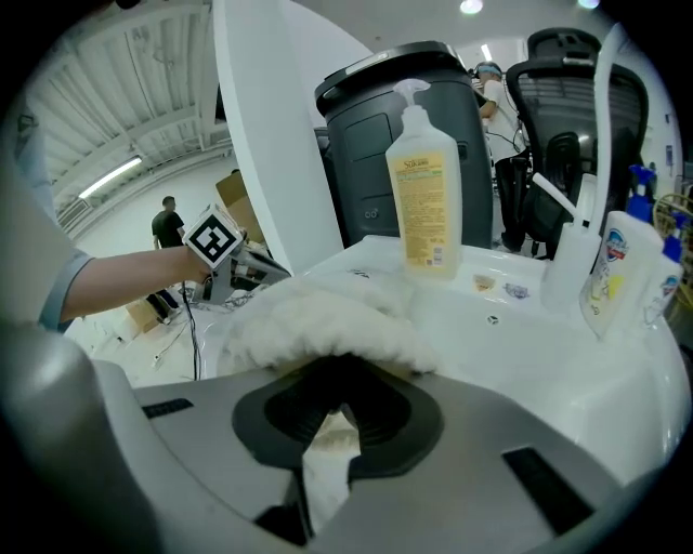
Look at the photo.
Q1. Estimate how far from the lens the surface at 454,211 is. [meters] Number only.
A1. 0.190

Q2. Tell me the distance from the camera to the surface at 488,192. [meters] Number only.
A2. 0.354

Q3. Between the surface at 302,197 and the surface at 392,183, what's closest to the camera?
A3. surface at 392,183

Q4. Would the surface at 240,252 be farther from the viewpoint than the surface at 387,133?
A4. No

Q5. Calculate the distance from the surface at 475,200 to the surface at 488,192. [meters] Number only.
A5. 0.057

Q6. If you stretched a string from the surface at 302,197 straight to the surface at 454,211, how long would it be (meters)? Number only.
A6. 0.458

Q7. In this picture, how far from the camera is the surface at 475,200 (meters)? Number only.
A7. 0.369

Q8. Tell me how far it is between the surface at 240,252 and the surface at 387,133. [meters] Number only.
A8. 0.505

